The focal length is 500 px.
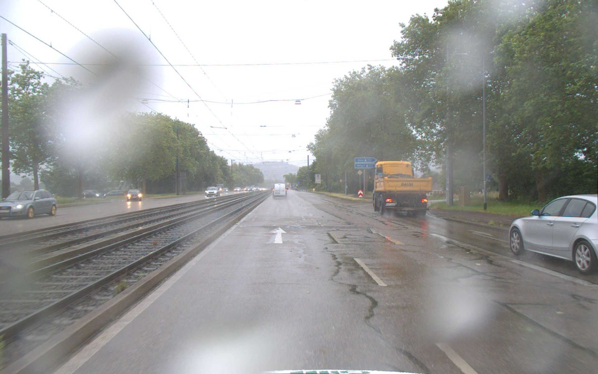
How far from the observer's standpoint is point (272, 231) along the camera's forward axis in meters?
17.3

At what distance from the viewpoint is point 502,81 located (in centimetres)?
3252

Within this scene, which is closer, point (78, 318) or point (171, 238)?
point (78, 318)

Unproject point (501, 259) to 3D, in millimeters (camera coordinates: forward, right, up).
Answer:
(10930, 4302, -1555)

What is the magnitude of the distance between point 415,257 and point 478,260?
135cm

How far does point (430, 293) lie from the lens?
292 inches

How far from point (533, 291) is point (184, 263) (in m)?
6.19

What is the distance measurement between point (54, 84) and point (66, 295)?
172 ft

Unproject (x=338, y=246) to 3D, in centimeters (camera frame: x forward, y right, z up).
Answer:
(1293, 88, -154)

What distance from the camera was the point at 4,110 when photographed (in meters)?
45.3

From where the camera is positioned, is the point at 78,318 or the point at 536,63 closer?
the point at 78,318

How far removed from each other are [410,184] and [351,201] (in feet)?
95.2

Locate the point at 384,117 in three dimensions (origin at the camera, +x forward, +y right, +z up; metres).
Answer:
(64.90, 10.37, 8.22)

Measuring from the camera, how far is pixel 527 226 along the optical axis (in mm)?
11343

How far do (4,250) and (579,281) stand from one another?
13.5 meters

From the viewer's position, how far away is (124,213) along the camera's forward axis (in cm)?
2690

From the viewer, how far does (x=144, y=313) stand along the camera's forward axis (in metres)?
6.07

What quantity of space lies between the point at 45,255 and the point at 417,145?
5805 cm

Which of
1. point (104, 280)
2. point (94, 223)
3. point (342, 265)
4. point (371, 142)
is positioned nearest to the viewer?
point (104, 280)

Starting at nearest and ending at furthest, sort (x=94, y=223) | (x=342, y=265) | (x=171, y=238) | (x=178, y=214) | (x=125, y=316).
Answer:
(x=125, y=316), (x=342, y=265), (x=171, y=238), (x=94, y=223), (x=178, y=214)

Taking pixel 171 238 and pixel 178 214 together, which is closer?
pixel 171 238

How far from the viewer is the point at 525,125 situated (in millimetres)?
30326

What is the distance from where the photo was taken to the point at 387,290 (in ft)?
24.8
